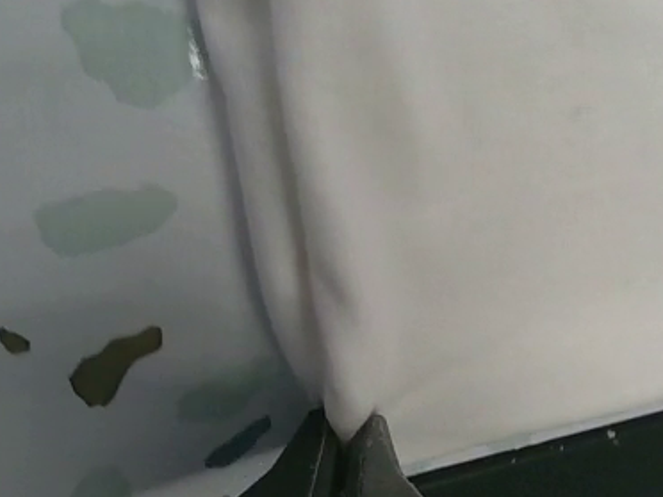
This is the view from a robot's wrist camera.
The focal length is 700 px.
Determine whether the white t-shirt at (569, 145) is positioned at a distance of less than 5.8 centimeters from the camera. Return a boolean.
False
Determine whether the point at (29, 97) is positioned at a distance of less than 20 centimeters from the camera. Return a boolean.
True
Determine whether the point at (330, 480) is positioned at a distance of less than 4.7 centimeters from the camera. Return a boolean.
False
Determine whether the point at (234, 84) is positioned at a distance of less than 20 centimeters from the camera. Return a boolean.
True
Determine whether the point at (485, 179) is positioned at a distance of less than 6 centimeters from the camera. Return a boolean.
False
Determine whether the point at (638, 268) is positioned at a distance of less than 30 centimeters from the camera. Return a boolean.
True
